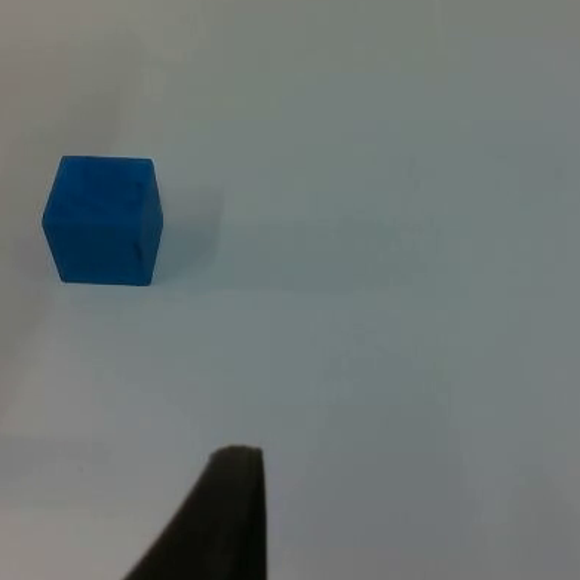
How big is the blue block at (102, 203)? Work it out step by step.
Actual size ≈ 6.8 cm
Opposite edges: (99, 282), (105, 158)
Apparent size = √((105 - 99)² + (282 - 158)²) = 124 px
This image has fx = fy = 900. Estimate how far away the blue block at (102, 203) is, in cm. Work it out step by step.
Depth = focal length · actual size / apparent size = 900 · 6.8 / 124 = 49.4 cm
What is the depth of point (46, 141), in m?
0.570
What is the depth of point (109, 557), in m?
0.398
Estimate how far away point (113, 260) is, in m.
0.480
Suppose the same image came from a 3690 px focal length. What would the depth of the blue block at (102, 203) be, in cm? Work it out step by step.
Depth = focal length · actual size / apparent size = 3690 · 6.8 / 124 = 202.4 cm
